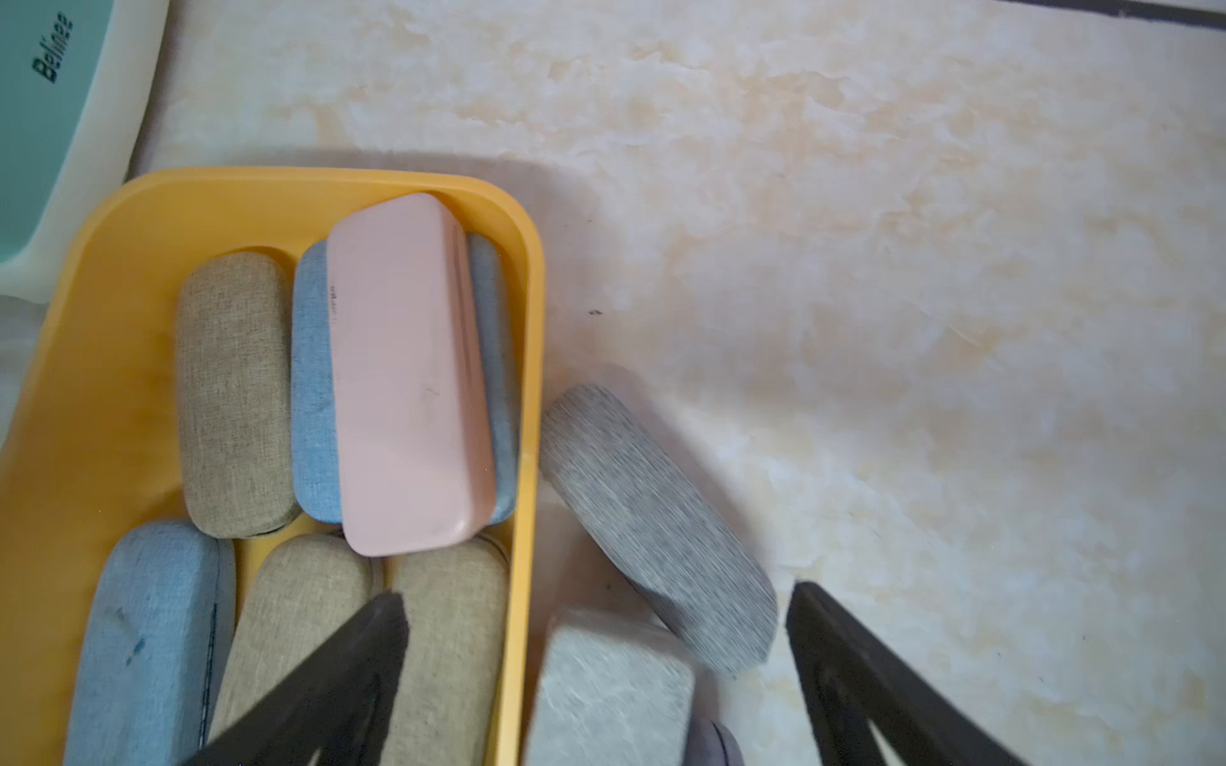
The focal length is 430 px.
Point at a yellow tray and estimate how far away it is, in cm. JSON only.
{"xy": [91, 480], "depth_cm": 22.8}
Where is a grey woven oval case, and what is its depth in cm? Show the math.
Position in the image: (644, 514)
Endpoints: (617, 566), (700, 496)
Apparent size = √((700 - 617)² + (566 - 496)²) = 109 px
Actual size ≈ 5.6 cm
Distance from the camera = focal length · actual size / apparent size = 430 · 5.6 / 109 = 22.1 cm
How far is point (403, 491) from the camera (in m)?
0.198
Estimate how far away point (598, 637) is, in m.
0.195
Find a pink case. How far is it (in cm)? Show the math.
Position in the image: (415, 453)
Endpoints: (388, 201), (423, 549)
Apparent size = √((423 - 388)² + (549 - 201)²) = 350 px
Actual size ≈ 16.6 cm
Distance from the camera = focal length · actual size / apparent size = 430 · 16.6 / 350 = 20.4 cm
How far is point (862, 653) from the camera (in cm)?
7.2
